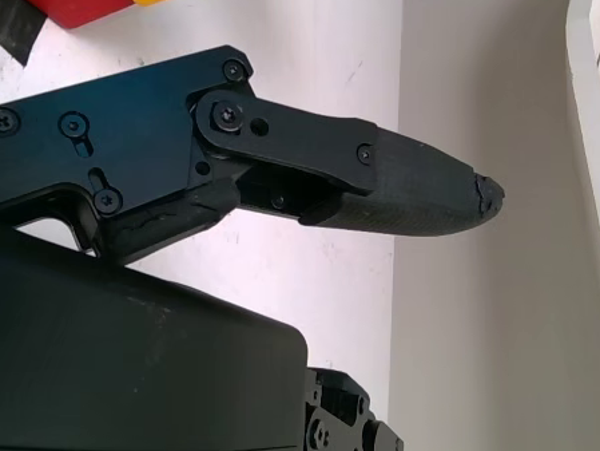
The spot at pixel column 537, row 293 and the spot at pixel column 412, row 31 differ in depth, and the closer of them is the spot at pixel column 537, row 293.
The camera sees the spot at pixel column 533, row 300 at a depth of 68.9 centimeters.
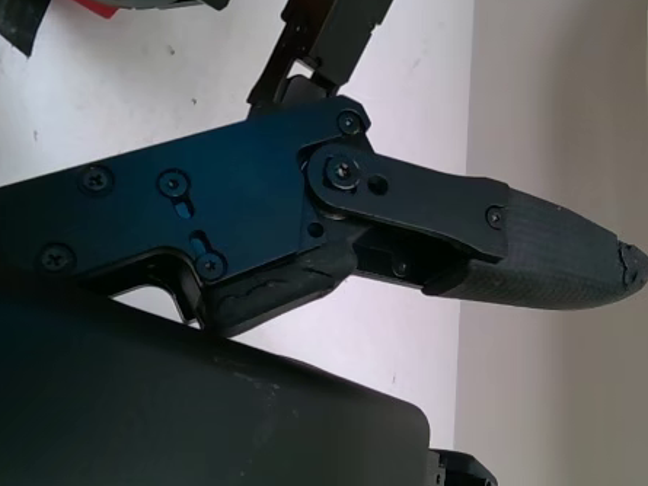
The spot at pixel column 89, row 175 and the spot at pixel column 529, row 467 differ in depth, and the closer of them is the spot at pixel column 89, row 175.
The camera sees the spot at pixel column 159, row 111 at a depth of 27.6 centimeters.
